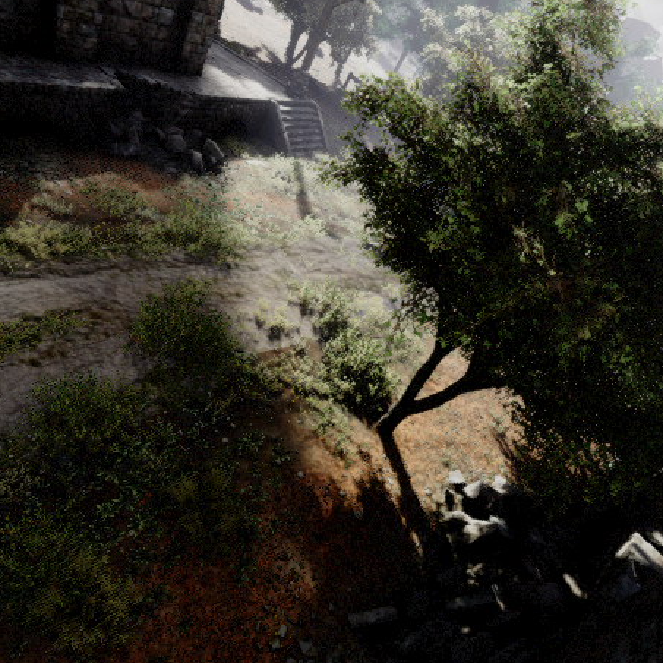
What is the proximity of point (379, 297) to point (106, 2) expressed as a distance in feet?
36.9

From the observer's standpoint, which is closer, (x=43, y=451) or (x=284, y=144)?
(x=43, y=451)

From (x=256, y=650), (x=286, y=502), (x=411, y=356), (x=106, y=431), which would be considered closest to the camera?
(x=256, y=650)

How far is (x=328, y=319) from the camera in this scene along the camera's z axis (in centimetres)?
1090

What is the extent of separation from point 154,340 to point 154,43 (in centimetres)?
1184

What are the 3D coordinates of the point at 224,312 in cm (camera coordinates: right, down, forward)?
(-228, -42, 985)

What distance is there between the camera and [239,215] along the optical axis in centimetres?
1365

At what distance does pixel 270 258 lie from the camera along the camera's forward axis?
40.9 ft

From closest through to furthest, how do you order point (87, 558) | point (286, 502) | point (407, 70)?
point (87, 558) → point (286, 502) → point (407, 70)

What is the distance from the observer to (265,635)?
5722mm

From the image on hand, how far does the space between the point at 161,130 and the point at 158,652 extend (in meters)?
13.5

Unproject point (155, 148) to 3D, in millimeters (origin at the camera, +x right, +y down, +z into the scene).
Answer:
(-5379, -5594, 13902)

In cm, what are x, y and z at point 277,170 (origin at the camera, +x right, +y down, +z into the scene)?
(-201, -590, 1679)

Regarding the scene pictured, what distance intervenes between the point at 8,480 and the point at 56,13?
11752mm

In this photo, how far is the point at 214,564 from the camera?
6041mm

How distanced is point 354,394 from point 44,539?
230 inches

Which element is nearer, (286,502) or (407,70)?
(286,502)

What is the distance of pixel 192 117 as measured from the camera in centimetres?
1529

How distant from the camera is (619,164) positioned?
570cm

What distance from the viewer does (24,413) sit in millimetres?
6152

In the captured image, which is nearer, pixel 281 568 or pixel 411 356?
pixel 281 568

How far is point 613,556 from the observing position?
315 inches

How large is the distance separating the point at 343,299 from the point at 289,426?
5050 mm
